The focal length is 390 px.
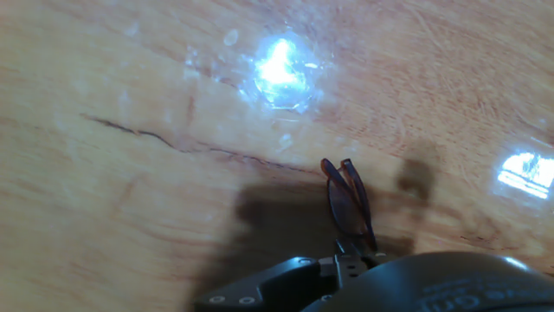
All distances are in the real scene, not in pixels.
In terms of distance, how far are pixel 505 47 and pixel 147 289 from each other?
0.307m

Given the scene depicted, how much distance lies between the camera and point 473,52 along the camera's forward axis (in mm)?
279

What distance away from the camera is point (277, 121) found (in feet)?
0.904

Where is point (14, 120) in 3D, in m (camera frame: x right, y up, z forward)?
(-0.183, 0.025, 0.267)

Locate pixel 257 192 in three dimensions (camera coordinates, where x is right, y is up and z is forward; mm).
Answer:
(-18, -25, 279)

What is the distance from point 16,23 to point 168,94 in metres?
0.110

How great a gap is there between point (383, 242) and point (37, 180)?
0.247 metres

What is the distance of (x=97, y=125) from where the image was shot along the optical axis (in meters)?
0.270

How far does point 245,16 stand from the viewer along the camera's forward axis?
27.0cm

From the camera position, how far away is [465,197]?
285 mm

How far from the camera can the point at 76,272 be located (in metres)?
0.277

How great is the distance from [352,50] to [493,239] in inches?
6.76

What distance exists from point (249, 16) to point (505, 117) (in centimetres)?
19.5

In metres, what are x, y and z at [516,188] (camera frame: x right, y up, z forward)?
(0.170, -0.022, 0.286)

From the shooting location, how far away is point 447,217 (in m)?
0.286

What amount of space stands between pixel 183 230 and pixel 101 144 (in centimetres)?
8.2

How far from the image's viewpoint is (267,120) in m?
0.275

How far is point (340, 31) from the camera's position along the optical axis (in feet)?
0.897
